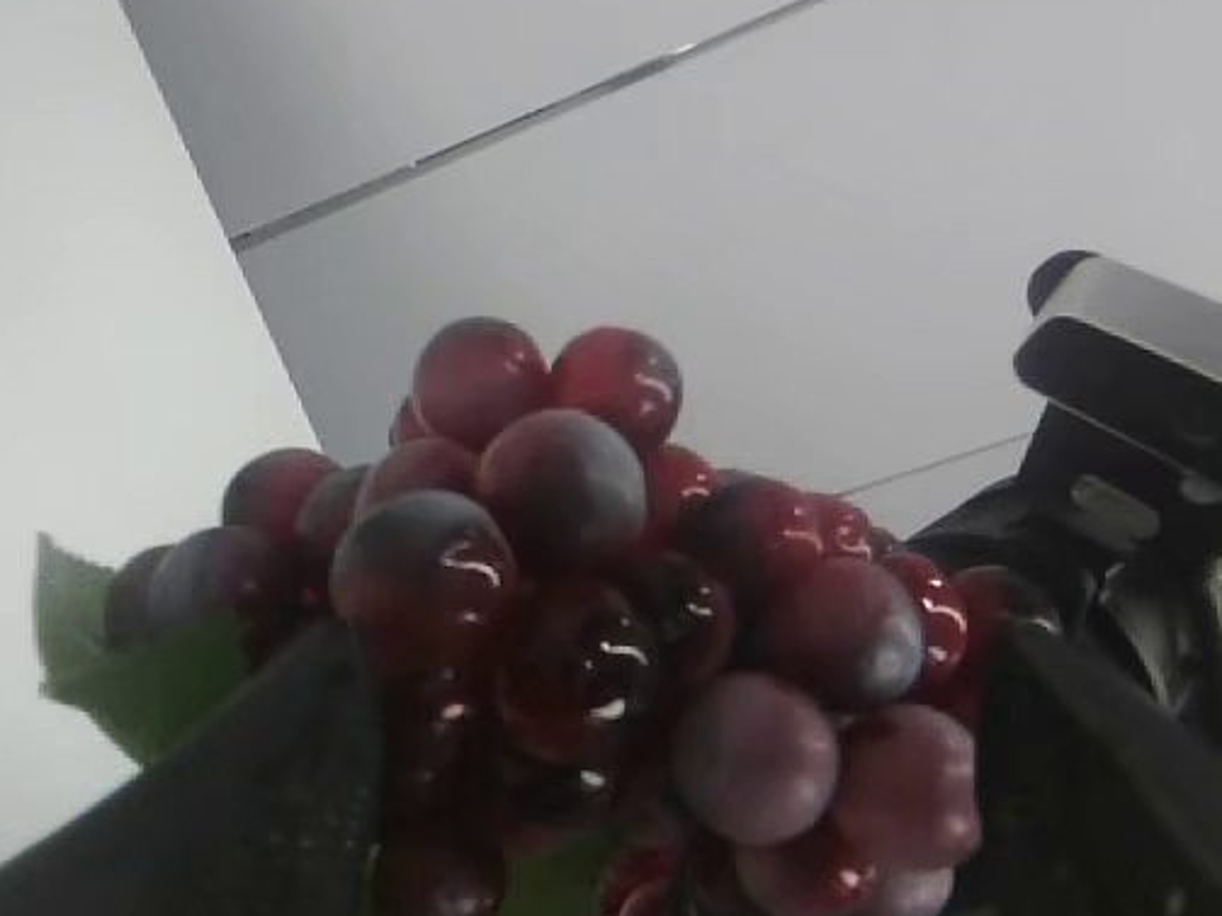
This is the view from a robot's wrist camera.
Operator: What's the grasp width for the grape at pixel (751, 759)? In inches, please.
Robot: 0.8
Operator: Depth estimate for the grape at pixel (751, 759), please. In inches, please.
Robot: 5.4
